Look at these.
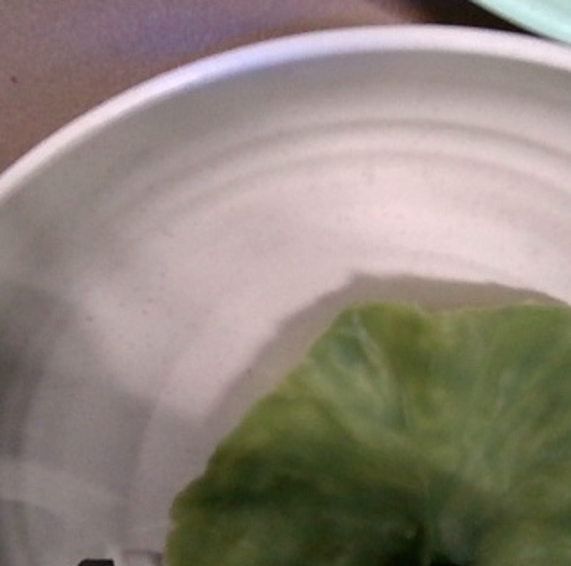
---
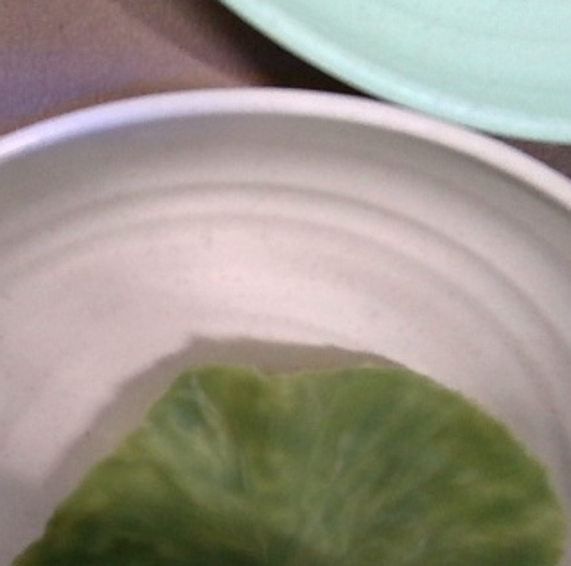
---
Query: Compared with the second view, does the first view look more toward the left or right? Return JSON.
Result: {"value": "left"}
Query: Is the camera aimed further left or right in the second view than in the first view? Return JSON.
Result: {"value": "right"}
